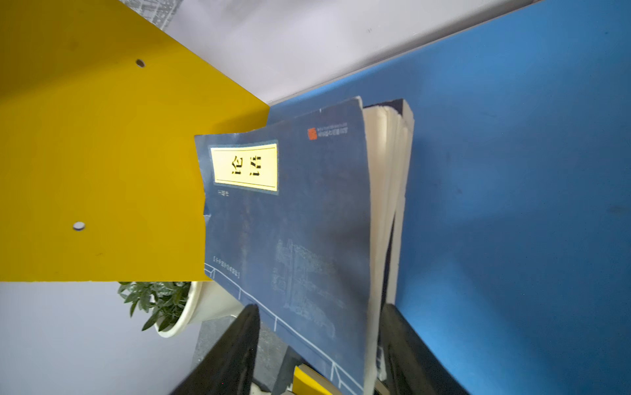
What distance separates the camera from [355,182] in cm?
10.0

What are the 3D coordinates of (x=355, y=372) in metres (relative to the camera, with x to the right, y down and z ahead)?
(0.017, 0.076, 0.099)

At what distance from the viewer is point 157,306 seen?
1.106 feet

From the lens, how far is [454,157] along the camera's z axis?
0.130 m

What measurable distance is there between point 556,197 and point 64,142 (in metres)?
0.291

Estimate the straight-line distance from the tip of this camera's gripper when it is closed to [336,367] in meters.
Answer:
0.032

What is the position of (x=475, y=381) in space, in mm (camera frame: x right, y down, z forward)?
(72, 81, 101)

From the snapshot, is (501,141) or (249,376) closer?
(249,376)

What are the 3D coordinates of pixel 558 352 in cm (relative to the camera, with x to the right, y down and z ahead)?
(9.6, 6.1, 8.8)

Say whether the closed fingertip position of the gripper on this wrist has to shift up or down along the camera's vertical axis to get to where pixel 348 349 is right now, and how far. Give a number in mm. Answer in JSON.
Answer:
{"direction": "down", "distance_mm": 18}

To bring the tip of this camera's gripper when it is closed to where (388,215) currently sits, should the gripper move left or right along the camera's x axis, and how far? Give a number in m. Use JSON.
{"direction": "right", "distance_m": 0.034}

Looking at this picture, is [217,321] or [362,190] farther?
[217,321]

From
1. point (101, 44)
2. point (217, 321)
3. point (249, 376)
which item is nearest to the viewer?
point (249, 376)

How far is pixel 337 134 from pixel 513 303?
4.22 inches

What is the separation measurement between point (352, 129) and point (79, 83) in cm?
20.3

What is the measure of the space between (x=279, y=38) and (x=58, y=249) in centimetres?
40.7

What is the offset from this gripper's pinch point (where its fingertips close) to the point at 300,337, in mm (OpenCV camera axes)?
(-9, 27, 31)

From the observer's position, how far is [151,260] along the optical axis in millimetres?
192

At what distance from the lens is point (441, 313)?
0.115m

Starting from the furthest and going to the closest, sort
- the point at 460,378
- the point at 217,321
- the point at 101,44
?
the point at 217,321 → the point at 101,44 → the point at 460,378

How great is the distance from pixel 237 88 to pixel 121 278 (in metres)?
0.202

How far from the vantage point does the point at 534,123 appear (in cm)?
11.0

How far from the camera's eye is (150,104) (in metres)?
0.191

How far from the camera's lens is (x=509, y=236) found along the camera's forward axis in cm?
10.6

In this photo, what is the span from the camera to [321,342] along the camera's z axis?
11.4 cm

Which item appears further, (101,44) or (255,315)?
(101,44)

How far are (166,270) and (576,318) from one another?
26.5 centimetres
